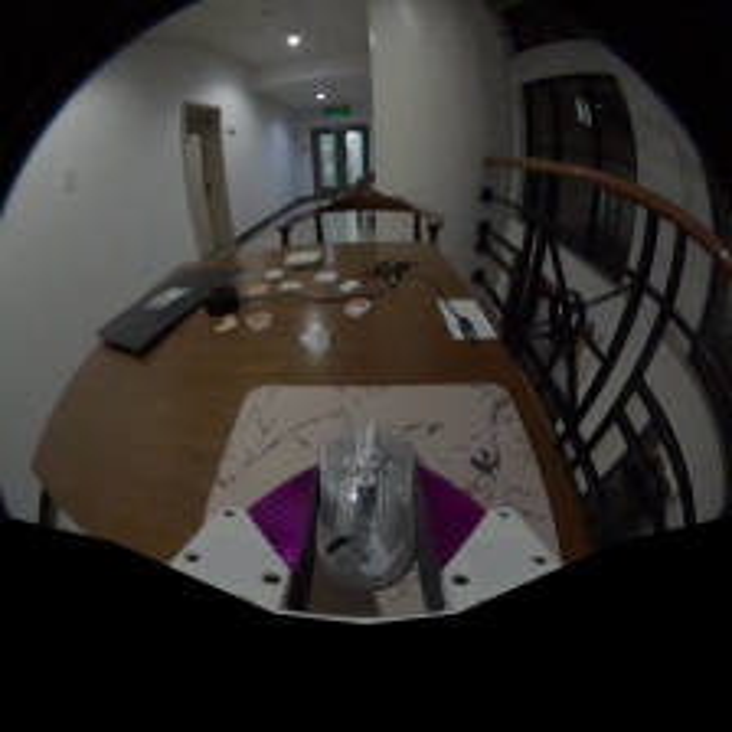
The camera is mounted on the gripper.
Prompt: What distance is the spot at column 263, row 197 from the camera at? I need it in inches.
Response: Roughly 161.1 inches from the viewpoint.

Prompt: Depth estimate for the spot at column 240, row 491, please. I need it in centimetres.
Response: Depth: 19.1 centimetres.

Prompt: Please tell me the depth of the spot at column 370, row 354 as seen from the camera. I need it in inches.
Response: The spot at column 370, row 354 sits about 12.6 inches away.

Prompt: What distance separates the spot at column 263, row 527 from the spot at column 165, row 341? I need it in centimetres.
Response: ~39.0 centimetres

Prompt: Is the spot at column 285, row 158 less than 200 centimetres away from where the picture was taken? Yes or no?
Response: no

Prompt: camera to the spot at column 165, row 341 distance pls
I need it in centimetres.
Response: Approximately 36.2 centimetres.

